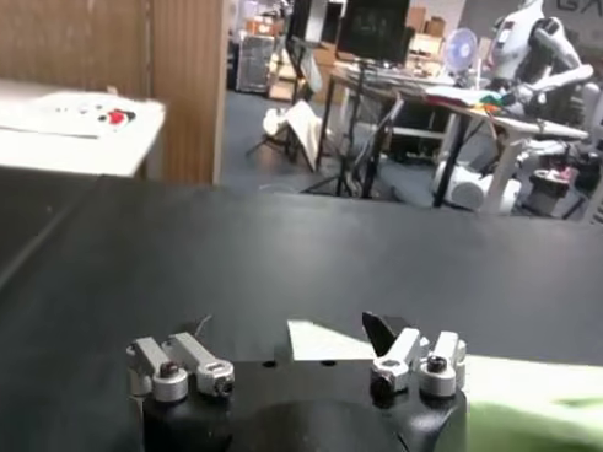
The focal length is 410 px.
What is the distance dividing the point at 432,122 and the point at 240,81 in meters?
3.265

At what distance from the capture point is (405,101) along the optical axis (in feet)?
6.960

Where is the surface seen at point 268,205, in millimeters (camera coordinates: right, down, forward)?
(-43, -26, 514)

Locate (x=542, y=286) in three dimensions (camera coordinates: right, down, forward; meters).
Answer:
(0.259, 0.065, 0.450)

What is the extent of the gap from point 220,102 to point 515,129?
1167 millimetres

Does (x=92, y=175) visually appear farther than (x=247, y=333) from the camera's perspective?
Yes

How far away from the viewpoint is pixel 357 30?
6.780 feet

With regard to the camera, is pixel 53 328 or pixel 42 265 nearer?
pixel 53 328

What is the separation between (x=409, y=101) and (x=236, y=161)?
4.879ft

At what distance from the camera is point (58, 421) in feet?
0.687

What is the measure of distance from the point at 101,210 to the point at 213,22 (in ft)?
1.954

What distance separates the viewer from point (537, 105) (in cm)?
254.5

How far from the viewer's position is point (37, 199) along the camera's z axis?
42.6 centimetres

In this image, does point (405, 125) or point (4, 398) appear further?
point (405, 125)

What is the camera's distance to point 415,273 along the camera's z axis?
429mm

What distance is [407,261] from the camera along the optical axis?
1.477 ft

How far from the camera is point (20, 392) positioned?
0.220m

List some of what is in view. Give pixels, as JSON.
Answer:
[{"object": "shirt", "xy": [550, 412]}]
